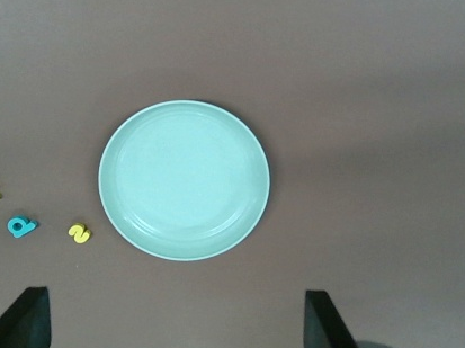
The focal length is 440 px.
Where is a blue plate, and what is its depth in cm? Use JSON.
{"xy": [182, 167], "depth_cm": 52.3}
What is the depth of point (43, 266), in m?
0.560
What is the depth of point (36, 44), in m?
0.483
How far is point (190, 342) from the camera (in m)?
0.596
